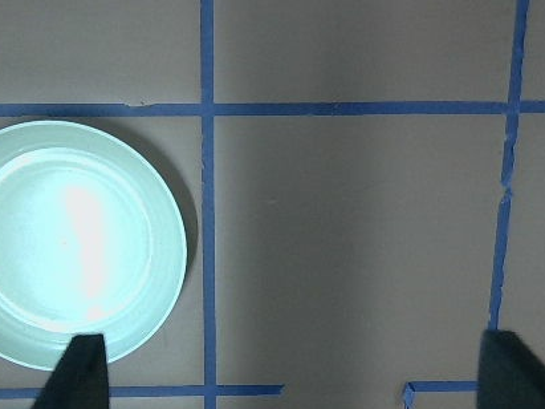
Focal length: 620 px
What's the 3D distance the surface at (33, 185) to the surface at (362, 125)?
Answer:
261 millimetres
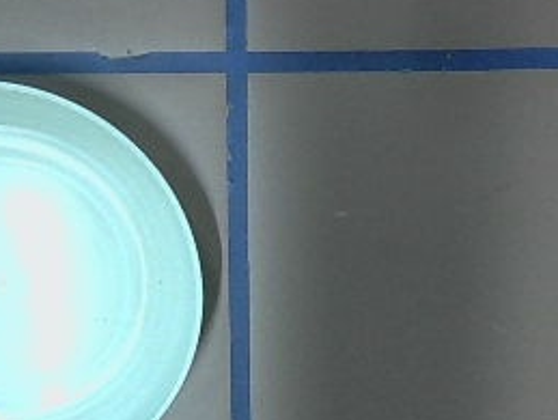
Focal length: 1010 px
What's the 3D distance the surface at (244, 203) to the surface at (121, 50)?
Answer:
93 millimetres
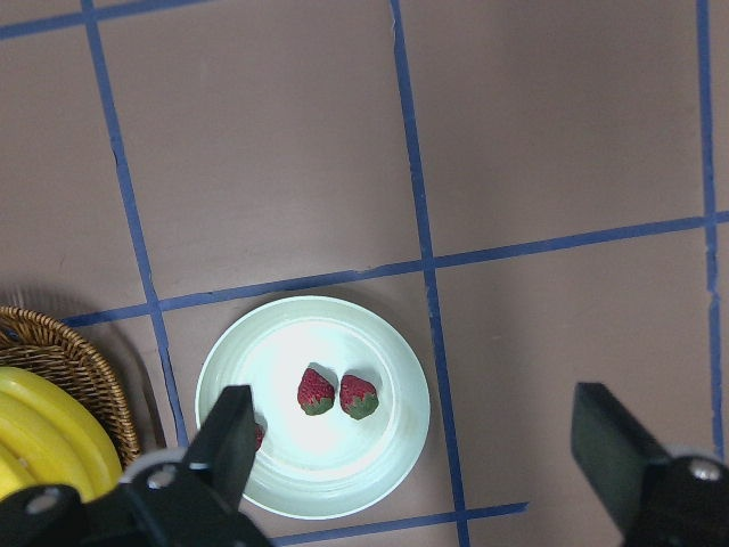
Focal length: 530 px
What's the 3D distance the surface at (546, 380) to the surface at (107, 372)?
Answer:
409 millimetres
